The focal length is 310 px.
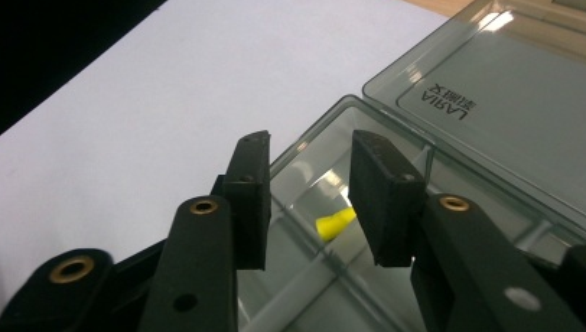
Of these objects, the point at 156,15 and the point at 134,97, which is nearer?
the point at 134,97

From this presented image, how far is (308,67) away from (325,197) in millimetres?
107

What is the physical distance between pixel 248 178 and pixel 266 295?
0.356ft

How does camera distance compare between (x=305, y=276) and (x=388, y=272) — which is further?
(x=388, y=272)

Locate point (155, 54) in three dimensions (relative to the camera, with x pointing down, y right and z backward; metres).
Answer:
(-0.109, -0.135, -0.303)

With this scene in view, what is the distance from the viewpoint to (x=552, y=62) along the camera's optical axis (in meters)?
0.179

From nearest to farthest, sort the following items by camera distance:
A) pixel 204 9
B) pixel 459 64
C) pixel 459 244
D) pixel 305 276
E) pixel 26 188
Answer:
pixel 459 244, pixel 305 276, pixel 459 64, pixel 26 188, pixel 204 9

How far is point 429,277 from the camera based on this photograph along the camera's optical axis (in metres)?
0.074

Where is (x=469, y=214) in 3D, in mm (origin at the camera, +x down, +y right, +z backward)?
(11, 41, -72)

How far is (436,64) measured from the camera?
0.202 metres

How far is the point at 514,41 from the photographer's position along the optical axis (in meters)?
0.193

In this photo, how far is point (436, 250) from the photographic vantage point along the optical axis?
2.67 inches

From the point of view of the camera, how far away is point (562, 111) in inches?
6.52

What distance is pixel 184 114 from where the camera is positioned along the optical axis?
0.253 meters

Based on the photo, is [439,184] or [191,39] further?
[191,39]

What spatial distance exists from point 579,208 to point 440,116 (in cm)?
7.7

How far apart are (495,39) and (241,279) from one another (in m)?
0.213

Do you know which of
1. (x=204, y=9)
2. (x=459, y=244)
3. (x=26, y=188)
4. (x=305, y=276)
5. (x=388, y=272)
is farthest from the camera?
(x=204, y=9)

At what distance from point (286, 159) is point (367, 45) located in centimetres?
12.3

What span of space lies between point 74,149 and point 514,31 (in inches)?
13.81

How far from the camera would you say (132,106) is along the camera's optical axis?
0.279m

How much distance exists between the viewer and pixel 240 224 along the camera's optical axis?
82 mm

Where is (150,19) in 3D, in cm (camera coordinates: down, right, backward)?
(-15.8, -15.3, -33.4)
